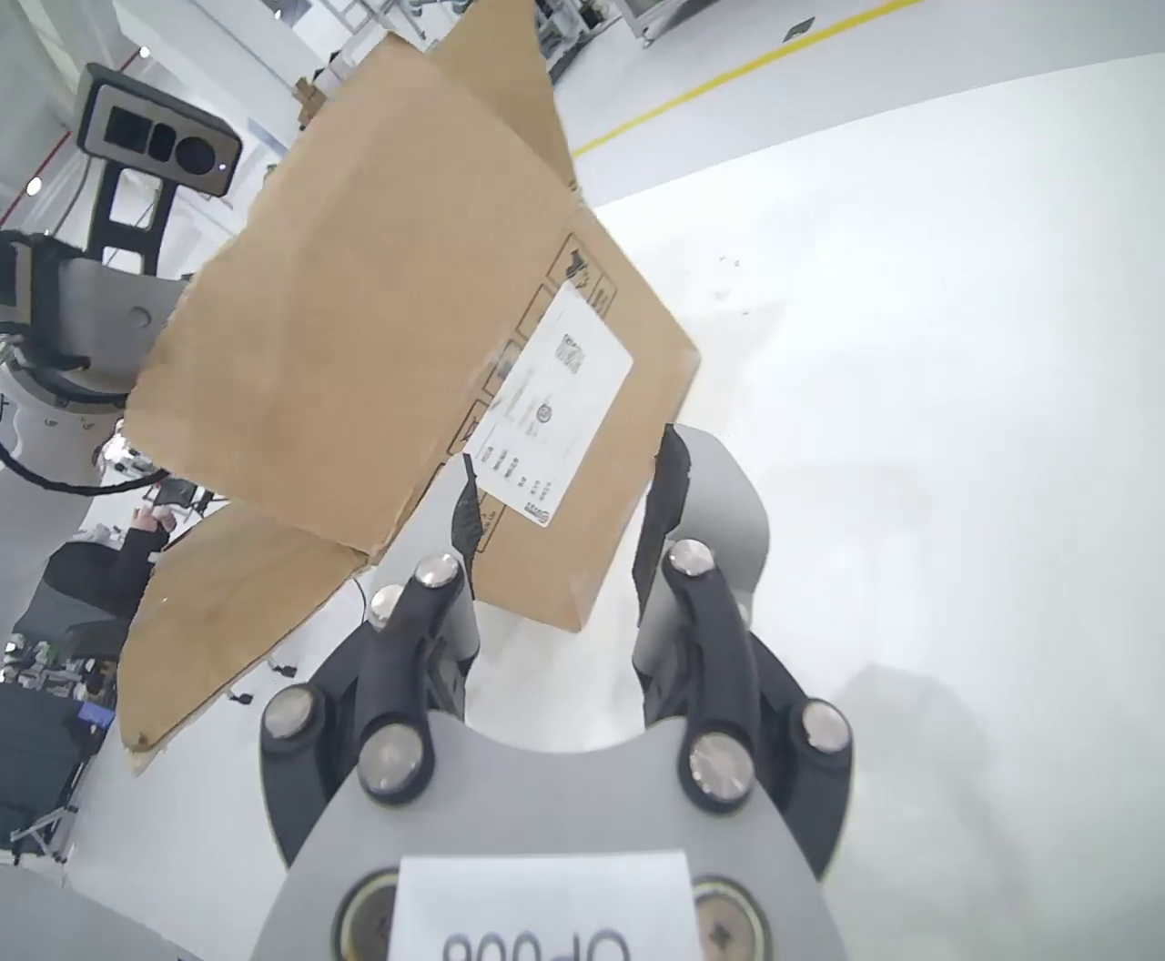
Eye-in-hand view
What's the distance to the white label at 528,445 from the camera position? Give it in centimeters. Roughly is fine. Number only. 25
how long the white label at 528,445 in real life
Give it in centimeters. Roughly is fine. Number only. 13
